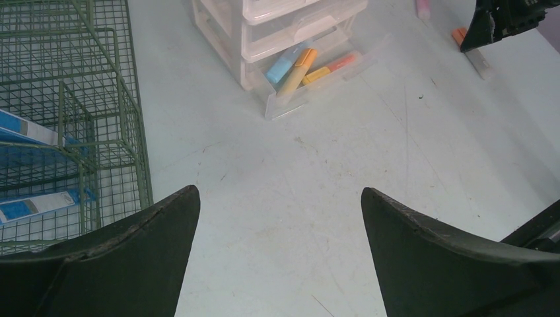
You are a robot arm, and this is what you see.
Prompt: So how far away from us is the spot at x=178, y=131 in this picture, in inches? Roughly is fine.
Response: ~16 inches

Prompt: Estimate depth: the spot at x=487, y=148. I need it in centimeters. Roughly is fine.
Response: ~47 centimeters

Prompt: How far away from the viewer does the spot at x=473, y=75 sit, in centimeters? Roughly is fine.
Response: ~53 centimeters

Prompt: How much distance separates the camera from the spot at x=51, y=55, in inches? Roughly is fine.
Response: ~16 inches

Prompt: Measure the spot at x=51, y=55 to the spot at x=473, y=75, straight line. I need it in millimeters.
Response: ~708 millimeters

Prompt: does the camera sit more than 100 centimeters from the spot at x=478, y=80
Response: no

